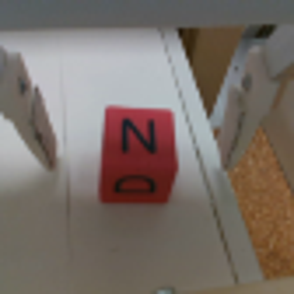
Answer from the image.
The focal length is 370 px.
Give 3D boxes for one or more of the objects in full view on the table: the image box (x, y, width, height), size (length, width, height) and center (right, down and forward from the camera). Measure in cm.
- red letter cube: [98, 105, 80, 98]; [3.6, 3.4, 3.5]; [-0.6, 0.6, 18.4] cm

